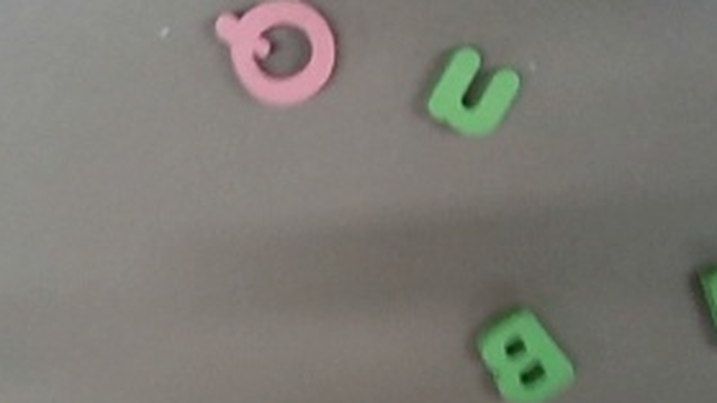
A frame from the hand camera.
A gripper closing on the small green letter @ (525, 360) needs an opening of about 0.024 metres.
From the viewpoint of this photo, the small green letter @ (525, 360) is 0.341 metres away.
